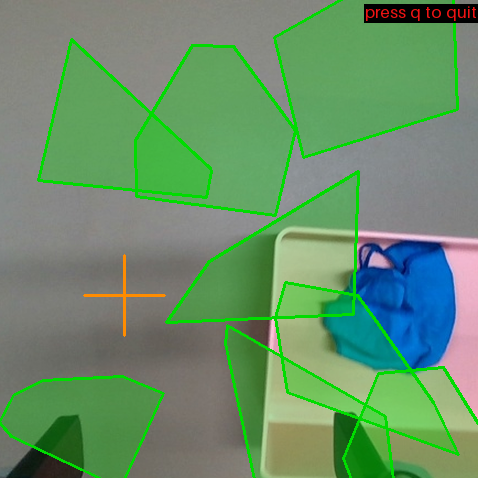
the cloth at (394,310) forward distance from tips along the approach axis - 0.273 meters
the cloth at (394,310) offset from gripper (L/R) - Right: 0.177 meters
